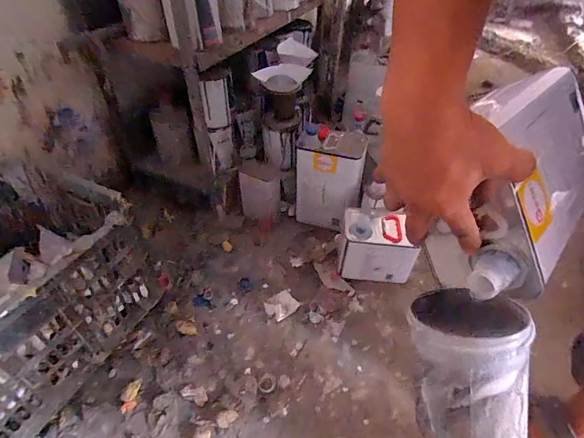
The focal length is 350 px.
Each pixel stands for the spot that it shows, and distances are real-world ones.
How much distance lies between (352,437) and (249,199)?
640mm

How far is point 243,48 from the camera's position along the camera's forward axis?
88.8cm

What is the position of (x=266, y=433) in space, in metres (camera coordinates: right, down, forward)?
(-0.045, 0.378, 0.627)

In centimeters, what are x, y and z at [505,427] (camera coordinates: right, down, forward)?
(16.2, 15.8, 27.0)

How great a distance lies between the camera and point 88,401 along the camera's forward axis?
0.667m

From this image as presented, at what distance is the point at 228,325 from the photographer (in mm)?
797

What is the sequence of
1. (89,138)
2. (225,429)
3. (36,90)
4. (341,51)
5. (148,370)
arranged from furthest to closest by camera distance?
(341,51) > (89,138) > (36,90) > (148,370) > (225,429)

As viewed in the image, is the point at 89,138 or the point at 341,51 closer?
the point at 89,138

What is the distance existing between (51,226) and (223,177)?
1.407ft

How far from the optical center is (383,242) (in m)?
0.798

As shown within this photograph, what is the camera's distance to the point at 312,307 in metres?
0.827

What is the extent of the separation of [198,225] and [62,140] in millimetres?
397

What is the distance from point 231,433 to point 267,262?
0.413 meters

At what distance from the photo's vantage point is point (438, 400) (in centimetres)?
28.1

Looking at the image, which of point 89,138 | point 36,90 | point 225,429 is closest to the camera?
point 225,429

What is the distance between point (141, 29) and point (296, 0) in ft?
1.673

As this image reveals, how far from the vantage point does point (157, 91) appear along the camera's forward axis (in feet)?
2.840

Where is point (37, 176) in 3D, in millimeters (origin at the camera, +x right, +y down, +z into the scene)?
(-544, -90, 758)

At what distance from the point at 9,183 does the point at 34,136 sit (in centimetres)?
17.9

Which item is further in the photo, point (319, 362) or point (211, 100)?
point (211, 100)

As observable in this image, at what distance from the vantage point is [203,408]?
654 millimetres

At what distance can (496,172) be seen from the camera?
0.898 ft

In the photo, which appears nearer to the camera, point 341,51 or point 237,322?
point 237,322
